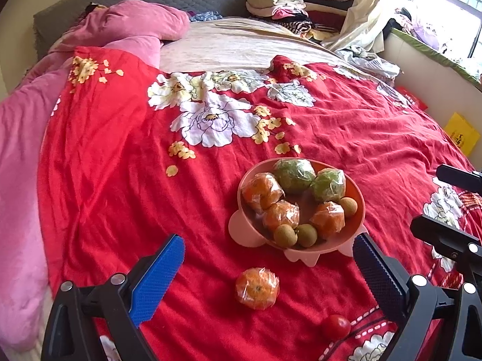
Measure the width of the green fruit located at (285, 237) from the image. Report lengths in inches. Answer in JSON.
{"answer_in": 0.8}

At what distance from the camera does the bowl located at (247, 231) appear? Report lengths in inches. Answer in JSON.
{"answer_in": 8.5}

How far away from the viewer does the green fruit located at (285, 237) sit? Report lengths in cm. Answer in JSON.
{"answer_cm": 19.9}

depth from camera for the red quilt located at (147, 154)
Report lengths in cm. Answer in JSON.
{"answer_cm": 27.0}

